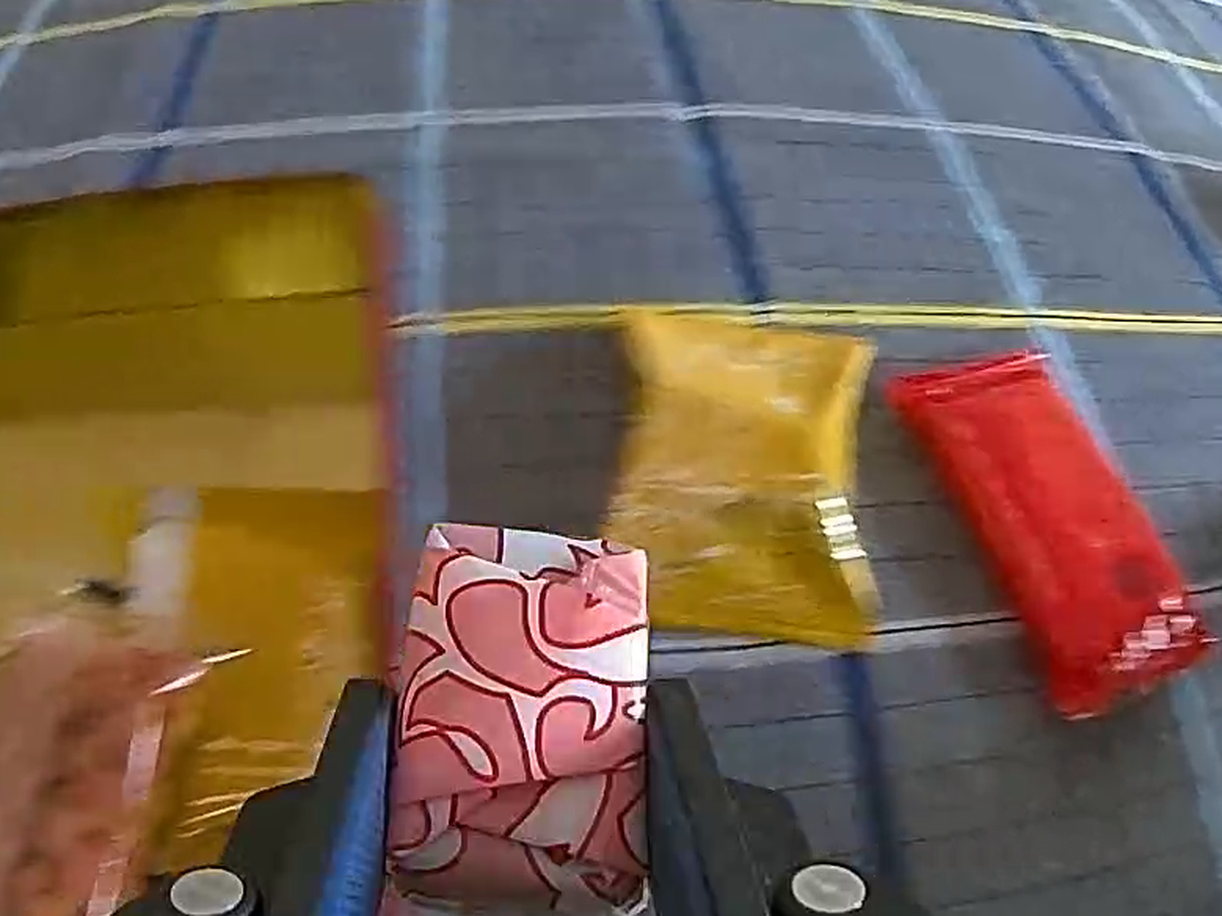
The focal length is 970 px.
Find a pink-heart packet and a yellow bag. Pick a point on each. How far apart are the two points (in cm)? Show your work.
Pink-heart packet: pixel (520, 686), depth ≈ 11.1 cm
Yellow bag: pixel (738, 466), depth ≈ 23.5 cm
Difference in the image plane ≈ 5.9 cm
Depth difference = 23.5 - 11.1 = 12.4 cm
Distance = √(difference in the image plane² + depth difference²) = √(5.9² + 12.4²) = 13.7 cm
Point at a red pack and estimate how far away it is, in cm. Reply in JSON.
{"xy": [1076, 552], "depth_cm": 22.7}
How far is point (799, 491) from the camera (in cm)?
23.2
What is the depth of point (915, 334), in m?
0.288
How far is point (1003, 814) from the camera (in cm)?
19.9
